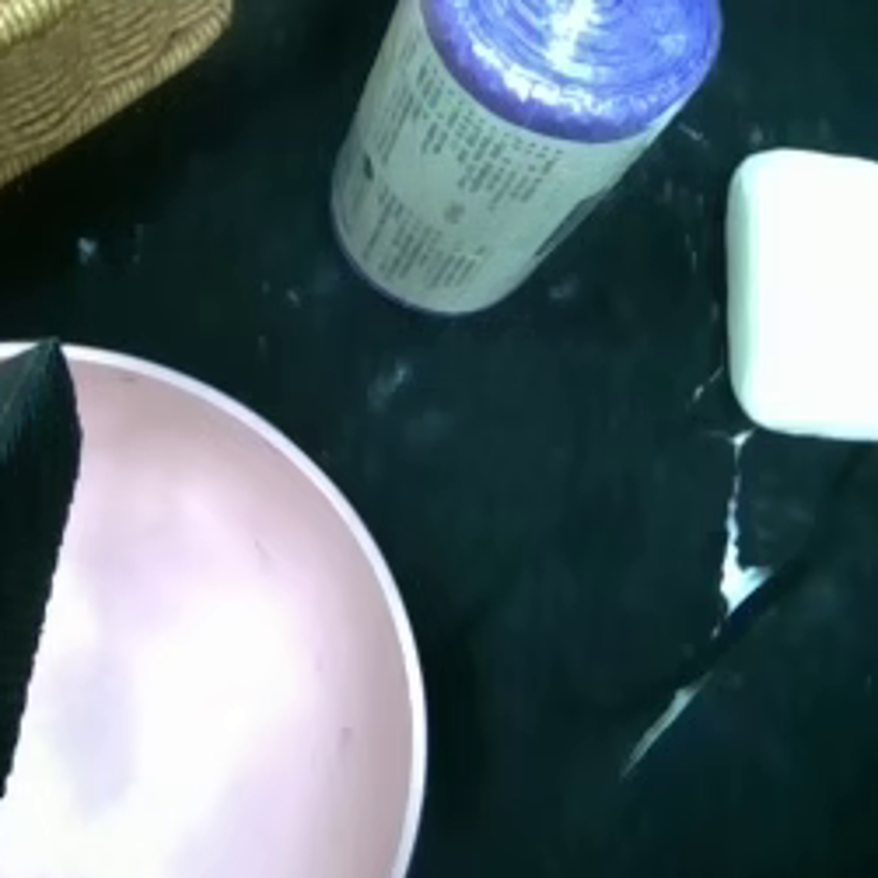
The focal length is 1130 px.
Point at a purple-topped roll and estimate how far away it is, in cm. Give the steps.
Location: (550, 40)
Opposite edges: (387, 39), (653, 137)
Size in pixels = √((653 - 387)² + (137 - 39)²) = 283 px
Real size ≈ 6.0 cm
Depth = focal length · real size / size in pixels = 1130 · 6.0 / 283 = 24.0 cm
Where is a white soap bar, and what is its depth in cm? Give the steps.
Location: (830, 243)
Opposite edges: (832, 155), (832, 435)
Size in pixels = 435 - 155 = 280 px
Real size ≈ 8.7 cm
Depth = focal length · real size / size in pixels = 1130 · 8.7 / 280 = 35.1 cm
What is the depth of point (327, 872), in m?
0.233
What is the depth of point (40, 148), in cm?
30.2
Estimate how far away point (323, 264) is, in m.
0.318
